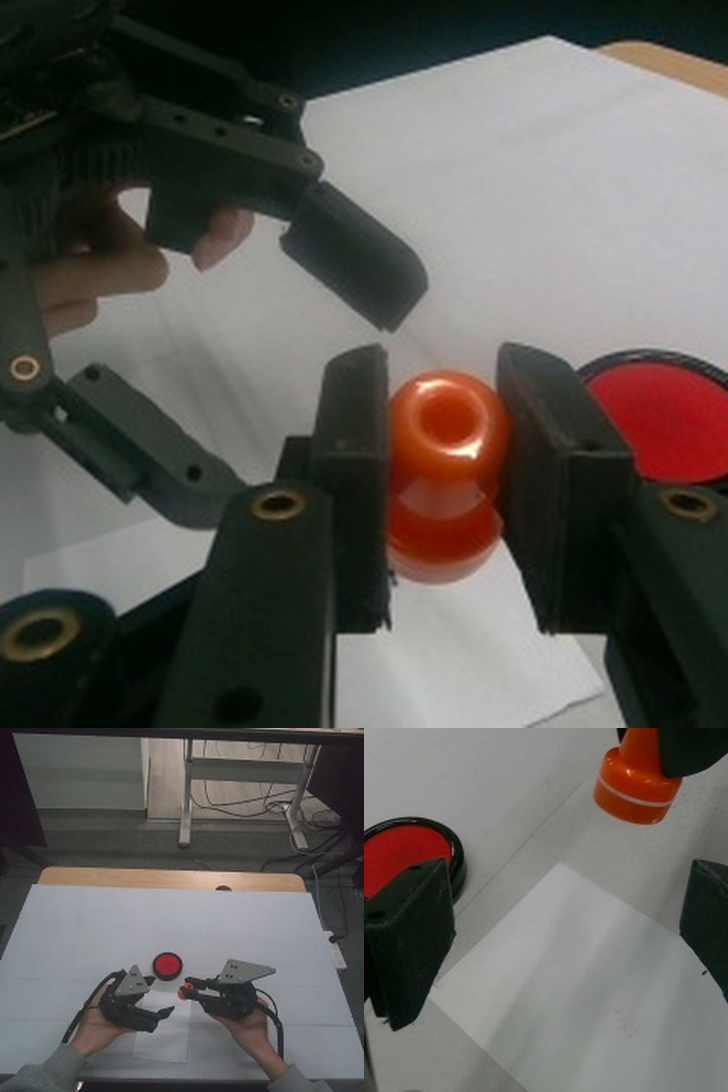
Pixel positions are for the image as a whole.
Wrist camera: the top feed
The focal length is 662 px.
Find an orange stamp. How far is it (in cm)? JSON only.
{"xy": [444, 456], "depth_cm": 9.0}
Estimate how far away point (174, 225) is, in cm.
18.3
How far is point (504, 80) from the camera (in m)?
0.491
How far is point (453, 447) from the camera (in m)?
0.090
